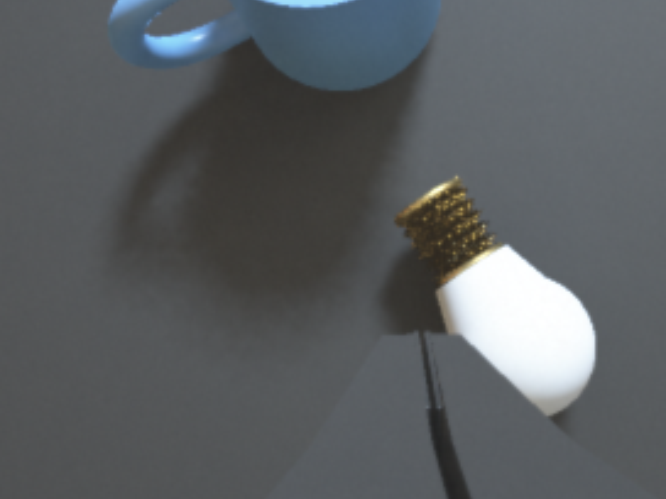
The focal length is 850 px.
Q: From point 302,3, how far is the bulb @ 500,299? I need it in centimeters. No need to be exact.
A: Close to 10 centimeters.
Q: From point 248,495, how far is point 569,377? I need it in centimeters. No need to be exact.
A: Close to 11 centimeters.
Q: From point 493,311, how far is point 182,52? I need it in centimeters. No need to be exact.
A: Close to 13 centimeters.
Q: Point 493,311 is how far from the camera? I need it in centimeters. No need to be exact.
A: 24 centimeters.
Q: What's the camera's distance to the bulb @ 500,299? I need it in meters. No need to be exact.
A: Somewhere near 0.24 meters.
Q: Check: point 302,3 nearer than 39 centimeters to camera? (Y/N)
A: Y
